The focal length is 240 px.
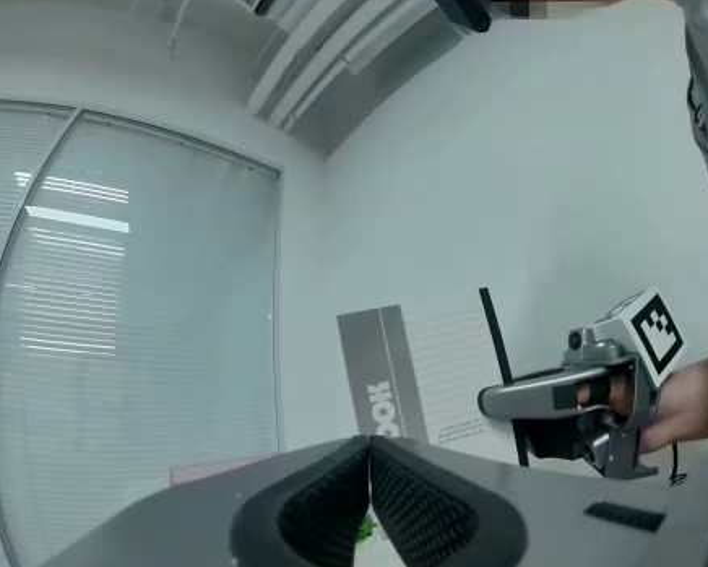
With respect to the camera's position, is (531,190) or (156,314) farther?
(156,314)

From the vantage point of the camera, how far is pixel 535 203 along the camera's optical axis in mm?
549

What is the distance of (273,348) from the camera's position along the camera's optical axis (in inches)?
35.75

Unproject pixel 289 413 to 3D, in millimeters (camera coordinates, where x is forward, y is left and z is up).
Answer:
(843, 252, -494)

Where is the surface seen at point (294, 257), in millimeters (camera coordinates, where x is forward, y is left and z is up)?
(1077, 261, 118)

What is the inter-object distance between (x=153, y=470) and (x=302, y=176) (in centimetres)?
138.2

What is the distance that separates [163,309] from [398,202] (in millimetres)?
926

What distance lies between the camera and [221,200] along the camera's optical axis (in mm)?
982

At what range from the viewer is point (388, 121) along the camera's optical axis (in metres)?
1.05

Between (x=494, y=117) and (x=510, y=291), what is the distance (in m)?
0.58

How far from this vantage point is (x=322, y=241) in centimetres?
119.4

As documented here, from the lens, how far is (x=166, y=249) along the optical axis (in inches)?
30.97

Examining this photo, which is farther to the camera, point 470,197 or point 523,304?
point 470,197

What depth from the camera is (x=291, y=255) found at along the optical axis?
107.2 cm

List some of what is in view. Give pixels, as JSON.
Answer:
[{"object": "grey band", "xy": [374, 379]}]

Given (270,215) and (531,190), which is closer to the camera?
(531,190)

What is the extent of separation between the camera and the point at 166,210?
830mm

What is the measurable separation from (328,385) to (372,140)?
1.13 meters
